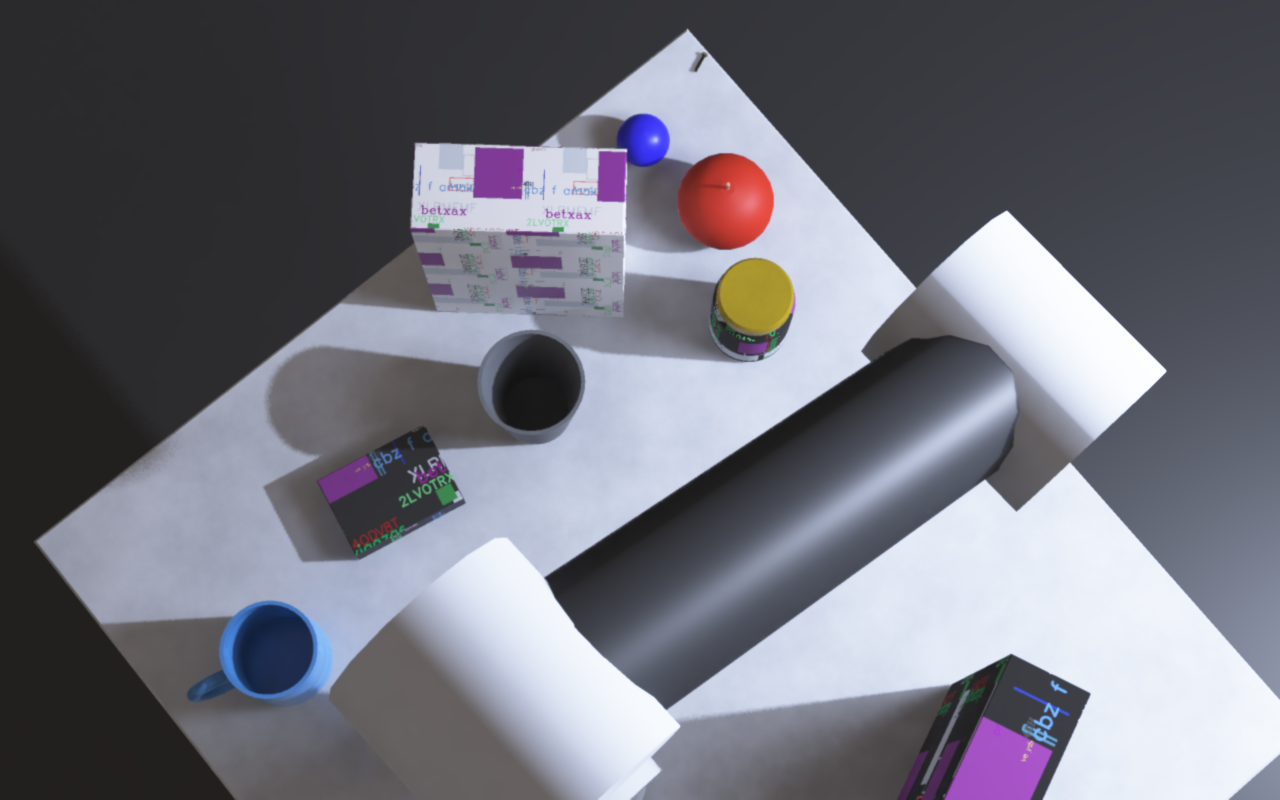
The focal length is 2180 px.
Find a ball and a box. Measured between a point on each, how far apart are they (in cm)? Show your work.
Ball: pixel (643, 139), depth ≈ 171.7 cm
Box: pixel (521, 228), depth ≈ 150.1 cm
Offset across the image ≈ 12.1 cm
Depth offset = 171.7 - 150.1 = 21.6 cm
Total distance = √(offset across the image² + depth offset²) = √(12.1² + 21.6²) = 24.8 cm
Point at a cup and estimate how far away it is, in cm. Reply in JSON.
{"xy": [531, 385], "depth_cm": 171.5}
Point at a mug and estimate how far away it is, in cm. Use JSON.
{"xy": [269, 657], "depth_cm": 166.9}
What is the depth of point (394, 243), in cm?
251.9
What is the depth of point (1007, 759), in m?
1.403
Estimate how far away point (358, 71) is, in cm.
256.1
